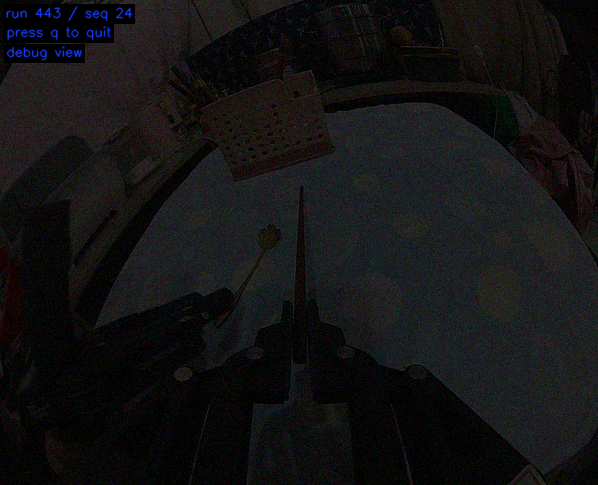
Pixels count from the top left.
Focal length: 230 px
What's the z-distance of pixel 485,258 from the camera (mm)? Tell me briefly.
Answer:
146 millimeters or so.
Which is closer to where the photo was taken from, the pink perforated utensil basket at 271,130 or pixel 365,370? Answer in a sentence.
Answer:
Pixel 365,370 is closest.
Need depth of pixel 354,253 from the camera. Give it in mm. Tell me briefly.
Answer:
About 198 millimeters from the camera.
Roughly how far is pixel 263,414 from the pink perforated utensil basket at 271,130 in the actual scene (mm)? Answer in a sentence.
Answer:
They're about 357 millimeters apart.
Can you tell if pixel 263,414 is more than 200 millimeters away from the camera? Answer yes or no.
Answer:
no
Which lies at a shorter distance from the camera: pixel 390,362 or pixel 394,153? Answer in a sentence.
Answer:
Pixel 390,362 is the nearer one.
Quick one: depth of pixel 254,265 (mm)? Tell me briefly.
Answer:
Depth: 227 millimeters.
